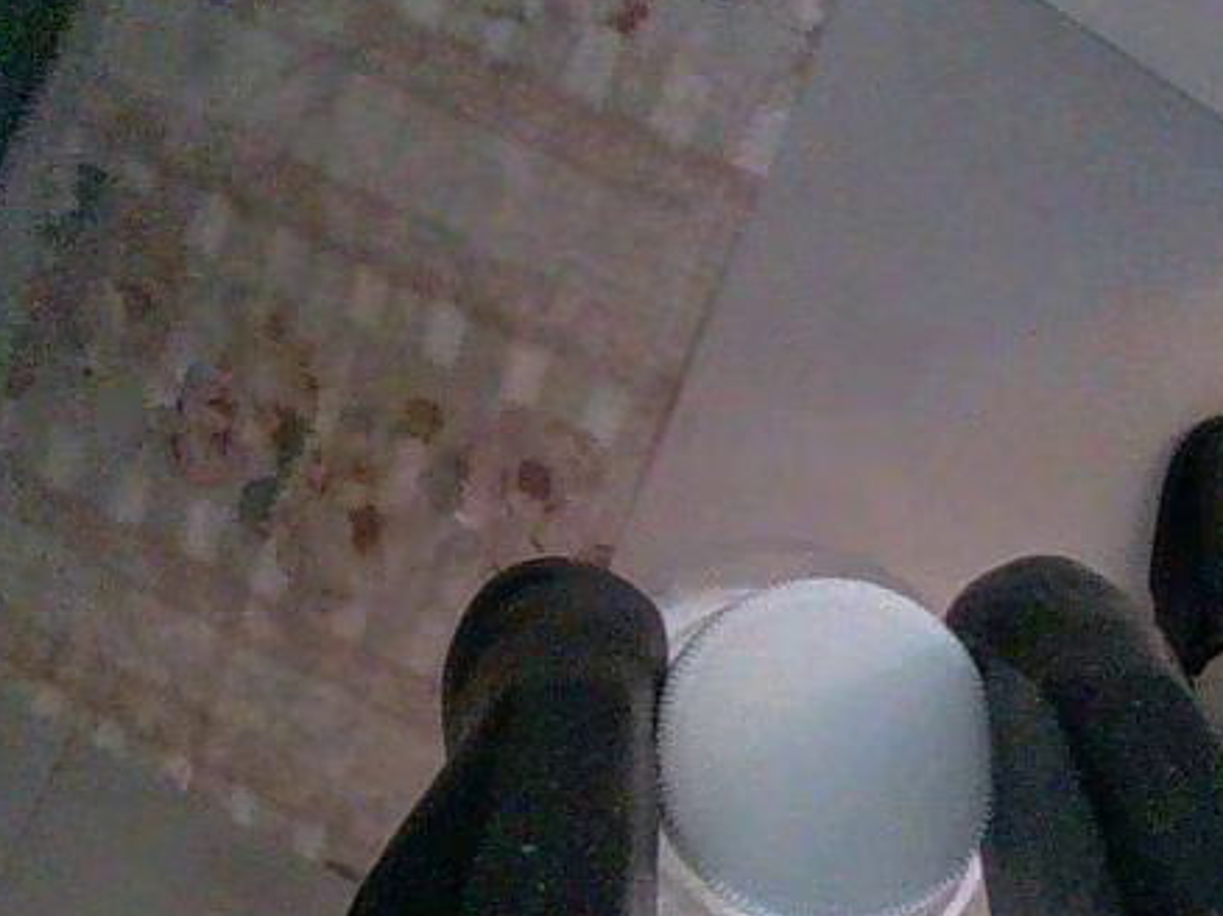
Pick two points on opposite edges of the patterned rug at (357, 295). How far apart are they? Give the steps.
Actual size ≈ 43.6 cm
Opposite edges: (14, 155), (663, 421)
Apparent size = √((663 - 14)² + (421 - 155)²) = 701 px
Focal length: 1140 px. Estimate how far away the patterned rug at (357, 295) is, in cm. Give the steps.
Depth = focal length × actual size / apparent size = 1140 × 43.6 / 701 = 70.9 cm
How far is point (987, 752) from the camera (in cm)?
8.8
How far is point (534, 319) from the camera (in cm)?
65.4
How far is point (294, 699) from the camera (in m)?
0.738
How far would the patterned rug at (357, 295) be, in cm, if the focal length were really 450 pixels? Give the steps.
Depth = focal length × actual size / apparent size = 450 × 43.6 / 701 = 28.0 cm
